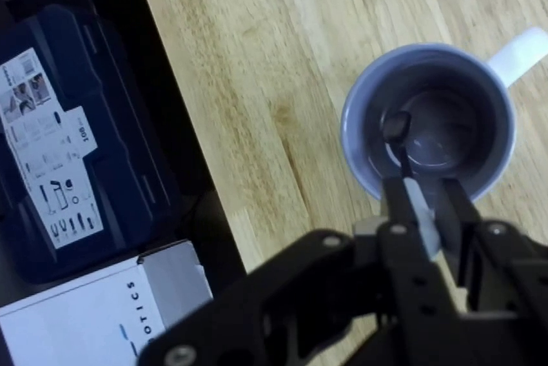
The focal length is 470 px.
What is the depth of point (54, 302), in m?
0.63
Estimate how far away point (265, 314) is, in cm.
9.5
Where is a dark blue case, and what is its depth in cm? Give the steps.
Position in the image: (73, 41)
Opposite edges: (17, 24), (108, 258)
Size in the image = √((108 − 17)² + (258 − 24)²) = 251 px
Actual size ≈ 37.3 cm
Distance = focal length × actual size ÷ size in the image = 470 × 37.3 ÷ 251 = 69.8 cm
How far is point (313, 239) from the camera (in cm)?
12.1
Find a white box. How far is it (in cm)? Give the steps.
Position in the image: (79, 328)
Opposite edges: (14, 364), (210, 293)
Size in the image = √((210 − 14)² + (364 − 293)²) = 208 px
Actual size ≈ 27.8 cm
Distance = focal length × actual size ÷ size in the image = 470 × 27.8 ÷ 208 = 62.8 cm
